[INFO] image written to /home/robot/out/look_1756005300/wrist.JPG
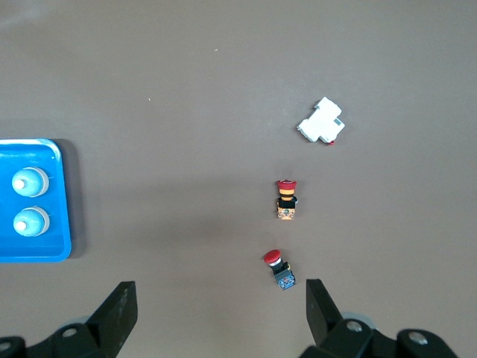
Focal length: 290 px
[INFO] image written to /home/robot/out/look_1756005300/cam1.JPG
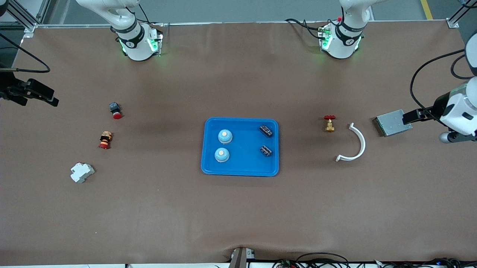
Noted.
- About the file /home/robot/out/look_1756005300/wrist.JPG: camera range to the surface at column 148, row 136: 23.6 inches.
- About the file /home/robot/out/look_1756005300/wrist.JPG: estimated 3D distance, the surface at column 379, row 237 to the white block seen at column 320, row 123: 10.8 inches.
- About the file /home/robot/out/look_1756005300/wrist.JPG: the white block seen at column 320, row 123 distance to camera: 21.4 inches.
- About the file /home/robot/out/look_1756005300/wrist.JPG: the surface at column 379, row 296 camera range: 24.4 inches.
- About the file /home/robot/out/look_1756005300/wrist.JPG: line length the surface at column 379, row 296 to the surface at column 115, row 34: 30.6 inches.
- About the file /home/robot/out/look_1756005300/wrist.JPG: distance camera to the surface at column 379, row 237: 23.7 inches.
